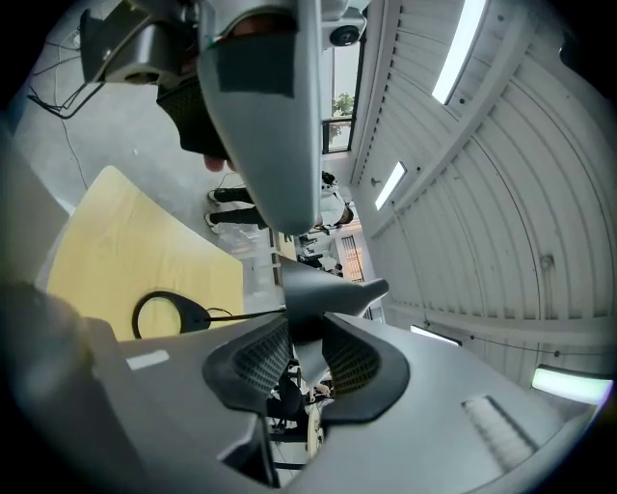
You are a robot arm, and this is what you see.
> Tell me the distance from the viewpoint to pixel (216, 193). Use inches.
96.9 inches.
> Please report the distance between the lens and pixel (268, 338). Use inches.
3.0 inches.
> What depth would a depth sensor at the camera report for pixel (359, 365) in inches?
2.7 inches.
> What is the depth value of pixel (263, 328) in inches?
3.1 inches.
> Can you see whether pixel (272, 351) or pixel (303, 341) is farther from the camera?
Pixel (303, 341).
